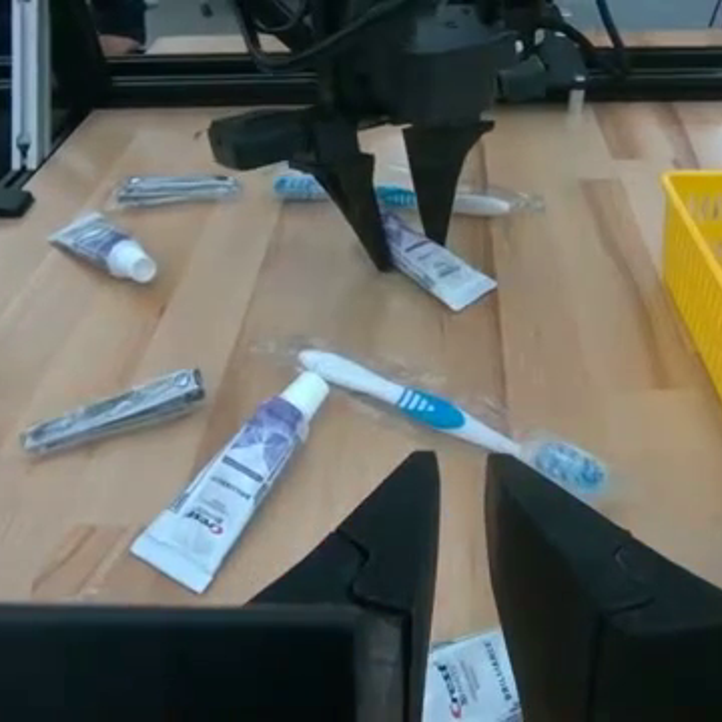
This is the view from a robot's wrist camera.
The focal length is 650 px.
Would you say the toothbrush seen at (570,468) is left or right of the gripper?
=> right
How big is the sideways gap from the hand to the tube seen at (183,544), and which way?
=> left: 9.8 cm
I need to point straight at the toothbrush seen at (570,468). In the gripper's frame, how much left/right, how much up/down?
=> right: 5.1 cm, then down: 7.1 cm
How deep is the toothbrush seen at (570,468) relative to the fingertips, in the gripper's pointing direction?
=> 12.7 cm
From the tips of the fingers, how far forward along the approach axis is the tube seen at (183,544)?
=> 11.2 cm
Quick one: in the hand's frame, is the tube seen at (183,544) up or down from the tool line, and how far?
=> down: 9.6 cm
